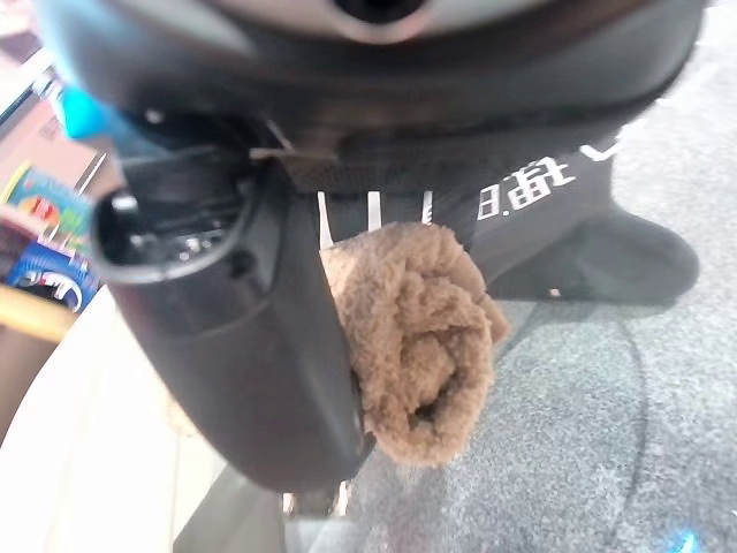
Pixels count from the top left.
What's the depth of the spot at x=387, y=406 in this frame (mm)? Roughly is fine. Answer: About 78 mm.
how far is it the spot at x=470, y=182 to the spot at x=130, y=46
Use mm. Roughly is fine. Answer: About 53 mm.
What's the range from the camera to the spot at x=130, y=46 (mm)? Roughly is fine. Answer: About 41 mm.
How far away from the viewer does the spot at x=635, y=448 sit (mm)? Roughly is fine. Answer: About 349 mm.
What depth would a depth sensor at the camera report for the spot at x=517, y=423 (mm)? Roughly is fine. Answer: About 436 mm.
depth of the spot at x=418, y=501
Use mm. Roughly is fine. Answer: About 486 mm.
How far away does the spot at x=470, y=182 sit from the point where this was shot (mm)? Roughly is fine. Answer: About 64 mm.
